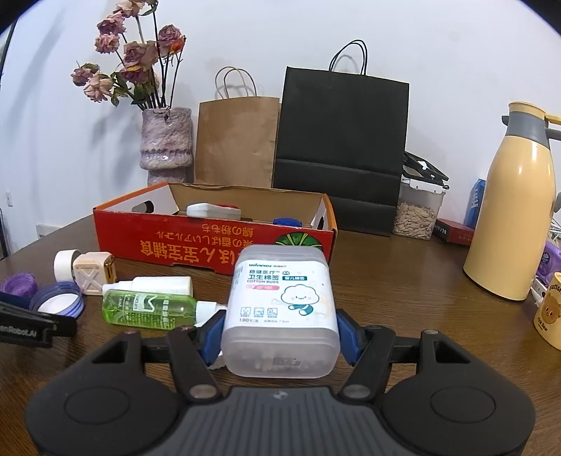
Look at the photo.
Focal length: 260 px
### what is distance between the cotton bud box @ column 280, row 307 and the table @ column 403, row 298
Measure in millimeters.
226 millimeters.

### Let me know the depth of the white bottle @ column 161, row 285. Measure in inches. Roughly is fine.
9 inches.

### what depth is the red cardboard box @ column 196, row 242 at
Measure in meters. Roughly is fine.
0.30 meters.

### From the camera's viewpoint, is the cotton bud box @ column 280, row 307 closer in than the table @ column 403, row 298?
Yes.

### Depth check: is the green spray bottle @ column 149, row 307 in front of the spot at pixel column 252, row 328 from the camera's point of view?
No.

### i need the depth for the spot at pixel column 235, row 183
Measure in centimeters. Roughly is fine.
56 centimeters.

